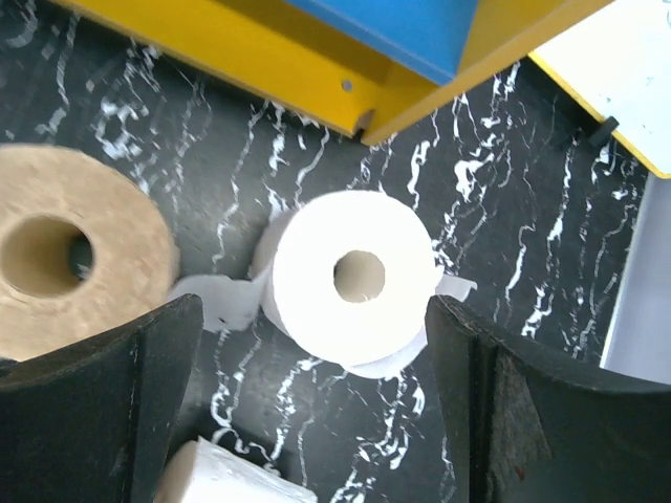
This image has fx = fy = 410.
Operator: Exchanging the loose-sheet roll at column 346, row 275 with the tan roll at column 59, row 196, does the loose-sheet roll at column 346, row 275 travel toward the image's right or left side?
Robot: left
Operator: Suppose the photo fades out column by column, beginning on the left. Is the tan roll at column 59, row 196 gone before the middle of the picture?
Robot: yes
